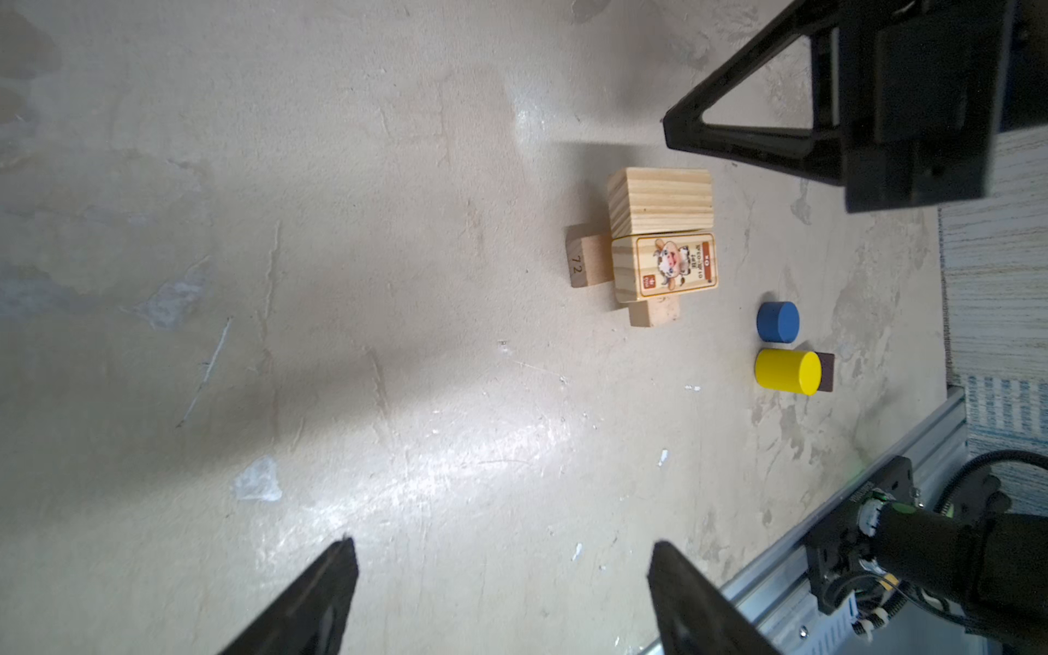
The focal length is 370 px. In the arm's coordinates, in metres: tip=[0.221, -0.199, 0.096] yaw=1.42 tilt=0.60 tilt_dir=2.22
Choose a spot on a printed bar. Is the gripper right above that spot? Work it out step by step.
Printed bar: at (664, 266)
Spot straight below the gripper: (419, 423)
Error right in the image ≈ 0.112 m
Error up in the image ≈ 0.069 m
Image right, in the arm's axes = (cos(yaw), sin(yaw)) = (cos(1.42), sin(1.42)) = (0.150, 0.989)
Image up, in the arm's axes = (-sin(yaw), cos(yaw)) = (-0.989, 0.150)
Move = error right × image right + error up × image up = 0.112 × (0.150, 0.989) + 0.069 × (-0.989, 0.150) = (-0.051, 0.121) m
Goal = tip + move = (0.221, -0.199) + (-0.051, 0.121) = (0.170, -0.078) m
Length of the move = √((-0.051)² + 0.121²) = 0.131 m
Lined up (within 0.02 m)? 0.131 ≥ 0.02, so no
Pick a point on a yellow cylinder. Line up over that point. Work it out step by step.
Yellow cylinder: at (787, 371)
Spot straight below the gripper: (419, 423)
Error right in the image ≈ 0.264 m
Error up in the image ≈ 0.004 m
Image right, in the arm's axes = (cos(yaw), sin(yaw)) = (cos(1.42), sin(1.42)) = (0.150, 0.989)
Image up, in the arm's axes = (-sin(yaw), cos(yaw)) = (-0.989, 0.150)
Move = error right × image right + error up × image up = 0.264 × (0.150, 0.989) + 0.004 × (-0.989, 0.150) = (0.036, 0.262) m
Goal = tip + move = (0.221, -0.199) + (0.036, 0.262) = (0.257, 0.063) m
Length of the move = √(0.036² + 0.262²) = 0.264 m
Lined up already (within 0.02 m)? 0.264 ≥ 0.02, so no
